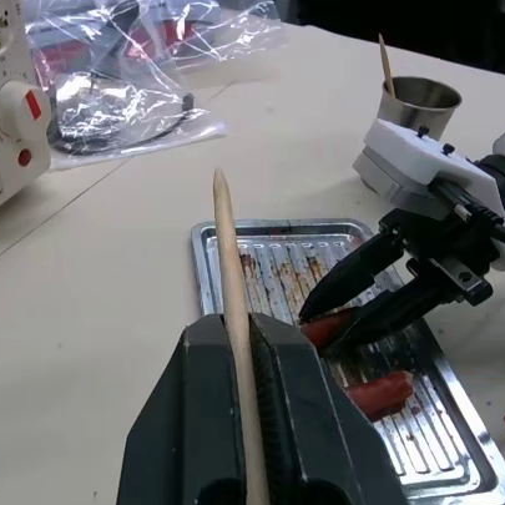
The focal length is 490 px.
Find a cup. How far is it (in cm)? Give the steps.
Location: (432, 111)
Edge pixels: (382, 90), (450, 115)
Span in the image = √((450 − 382)² + (115 − 90)²) = 72 px
True span ≈ 5.8 cm
Depth = focal length × true span / span in the image = 490 × 5.8 / 72 = 39.5 cm
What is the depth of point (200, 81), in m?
0.548
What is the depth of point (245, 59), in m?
0.601
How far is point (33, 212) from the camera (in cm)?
38.3
